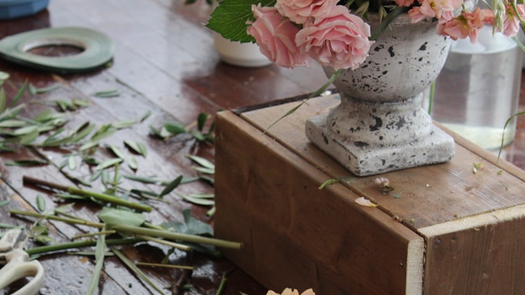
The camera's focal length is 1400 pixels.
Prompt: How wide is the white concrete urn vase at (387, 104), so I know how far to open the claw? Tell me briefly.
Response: Close to 12.4 centimeters.

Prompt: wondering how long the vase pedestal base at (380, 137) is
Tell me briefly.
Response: around 11.0 centimeters

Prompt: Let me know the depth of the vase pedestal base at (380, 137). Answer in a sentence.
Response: The depth is 102.9 centimeters.

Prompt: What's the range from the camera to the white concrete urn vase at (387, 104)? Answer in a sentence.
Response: I'd say 102.7 centimeters.

